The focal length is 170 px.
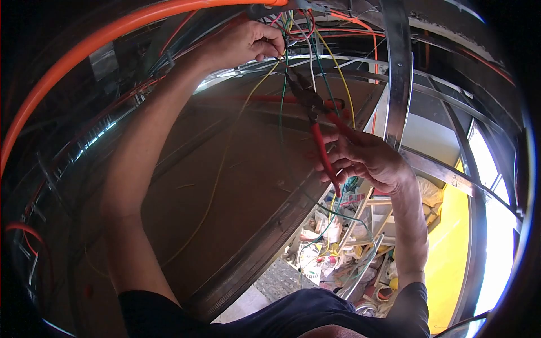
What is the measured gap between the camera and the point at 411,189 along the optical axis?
0.636 ft

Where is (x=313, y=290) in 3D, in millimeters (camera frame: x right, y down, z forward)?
(153, 376, 439)

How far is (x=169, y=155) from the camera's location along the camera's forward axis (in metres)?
0.511

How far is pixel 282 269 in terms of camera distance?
149.7cm

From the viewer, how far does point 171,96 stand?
17.4cm

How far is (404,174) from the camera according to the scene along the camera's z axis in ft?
0.608

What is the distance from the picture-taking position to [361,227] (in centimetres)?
238.7

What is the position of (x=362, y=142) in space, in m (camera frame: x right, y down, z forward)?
(0.140, -0.042, 0.219)

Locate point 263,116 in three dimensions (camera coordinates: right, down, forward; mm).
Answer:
(-5, -159, 477)

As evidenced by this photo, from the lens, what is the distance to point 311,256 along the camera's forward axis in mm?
2602

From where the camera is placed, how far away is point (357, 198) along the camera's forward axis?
2744 millimetres

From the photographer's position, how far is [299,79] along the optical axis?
232mm
